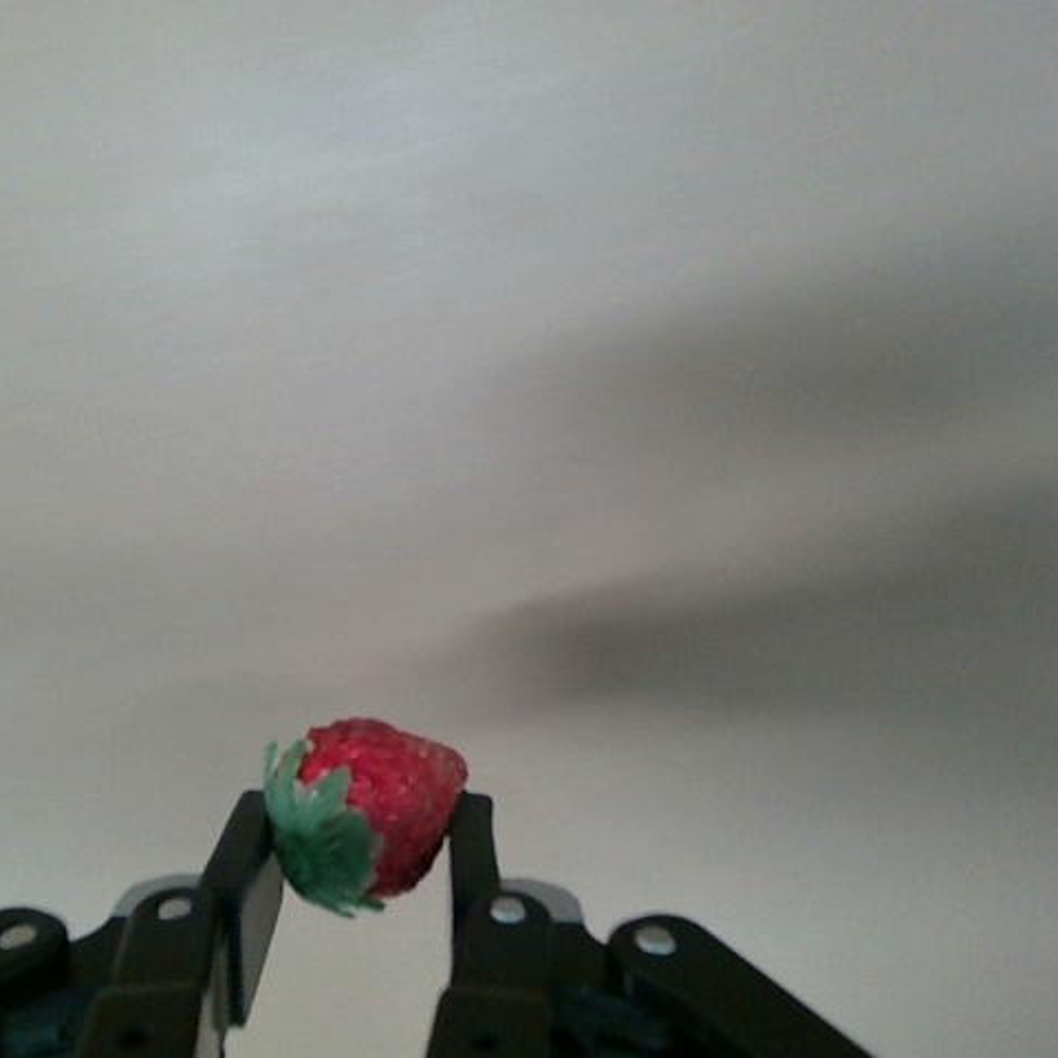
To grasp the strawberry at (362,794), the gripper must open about 3.1 centimetres.
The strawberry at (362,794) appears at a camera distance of 13.7 centimetres.
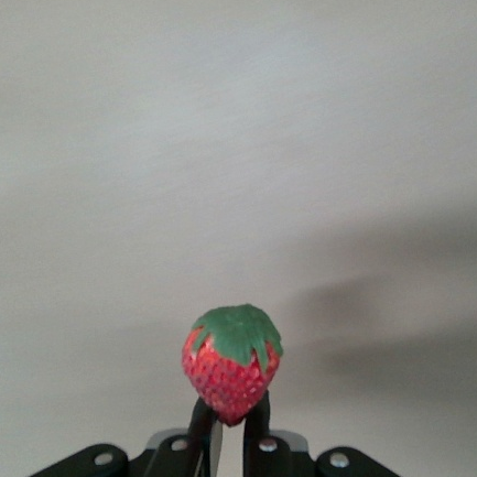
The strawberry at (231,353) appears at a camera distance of 12.5 centimetres.
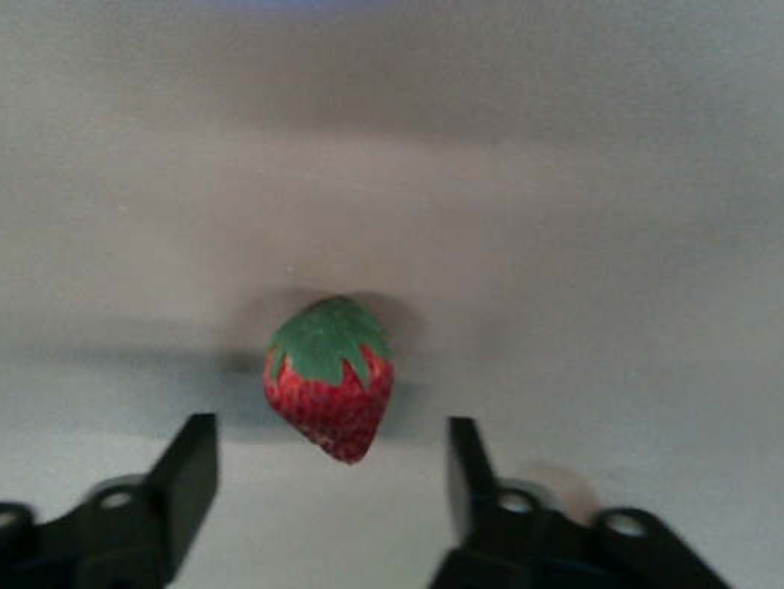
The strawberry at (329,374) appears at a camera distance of 12.8 centimetres.
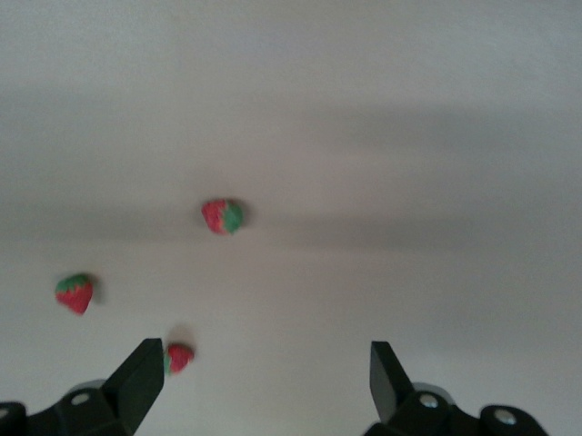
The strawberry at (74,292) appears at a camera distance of 33.7 centimetres.
